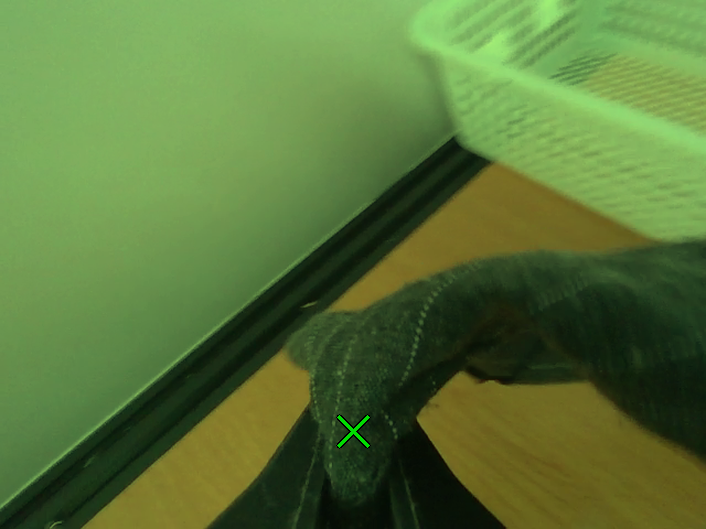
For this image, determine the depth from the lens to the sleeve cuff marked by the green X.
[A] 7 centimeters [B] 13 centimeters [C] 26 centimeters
A
